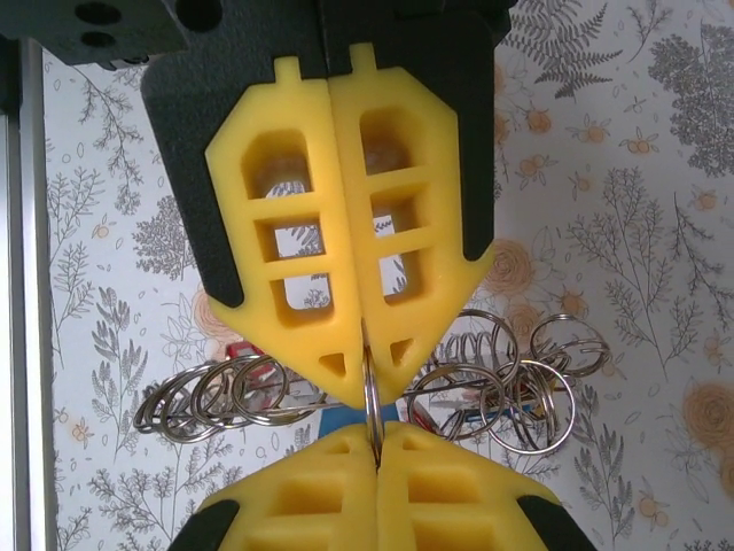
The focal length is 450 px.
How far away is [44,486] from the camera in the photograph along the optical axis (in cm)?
27.4

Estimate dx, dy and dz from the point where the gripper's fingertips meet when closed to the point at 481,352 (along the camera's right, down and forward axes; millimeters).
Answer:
(73, 17, 207)

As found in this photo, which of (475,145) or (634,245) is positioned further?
(634,245)

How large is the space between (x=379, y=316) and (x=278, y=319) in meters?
0.018

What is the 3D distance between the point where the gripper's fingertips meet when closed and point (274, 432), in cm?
21.4

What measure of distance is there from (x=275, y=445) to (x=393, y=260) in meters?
0.144

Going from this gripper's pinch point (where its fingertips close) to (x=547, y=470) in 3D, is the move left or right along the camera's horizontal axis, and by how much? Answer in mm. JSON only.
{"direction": "right", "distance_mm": 114}

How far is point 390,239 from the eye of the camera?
0.076m

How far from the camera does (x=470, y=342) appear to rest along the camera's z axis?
0.993 ft

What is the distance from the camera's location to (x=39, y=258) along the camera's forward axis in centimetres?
30.2

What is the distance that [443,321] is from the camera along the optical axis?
0.085 m

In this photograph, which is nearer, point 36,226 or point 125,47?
point 125,47

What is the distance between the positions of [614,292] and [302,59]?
1.025ft

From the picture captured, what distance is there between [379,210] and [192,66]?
38 millimetres

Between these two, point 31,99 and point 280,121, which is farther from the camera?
point 31,99

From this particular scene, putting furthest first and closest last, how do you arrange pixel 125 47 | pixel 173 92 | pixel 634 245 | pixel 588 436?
pixel 634 245 > pixel 588 436 > pixel 125 47 > pixel 173 92

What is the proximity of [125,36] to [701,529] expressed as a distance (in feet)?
1.281

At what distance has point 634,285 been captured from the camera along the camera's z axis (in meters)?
0.316

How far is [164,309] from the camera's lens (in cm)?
29.9

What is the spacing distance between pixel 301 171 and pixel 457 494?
0.063m

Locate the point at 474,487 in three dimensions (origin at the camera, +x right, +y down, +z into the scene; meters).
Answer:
(0.016, 0.033, 0.069)

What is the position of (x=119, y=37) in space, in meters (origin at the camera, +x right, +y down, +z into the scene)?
(-0.046, -0.043, 0.081)

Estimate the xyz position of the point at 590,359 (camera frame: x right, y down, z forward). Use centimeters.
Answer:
(15.0, 5.8, 30.4)

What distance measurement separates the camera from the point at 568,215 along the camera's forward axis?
0.323m

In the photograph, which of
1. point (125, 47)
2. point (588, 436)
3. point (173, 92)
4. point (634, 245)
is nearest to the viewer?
point (173, 92)

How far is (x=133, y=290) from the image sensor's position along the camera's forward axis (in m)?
0.300

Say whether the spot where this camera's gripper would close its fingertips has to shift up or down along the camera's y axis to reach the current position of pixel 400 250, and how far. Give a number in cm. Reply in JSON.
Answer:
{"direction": "up", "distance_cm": 4.0}
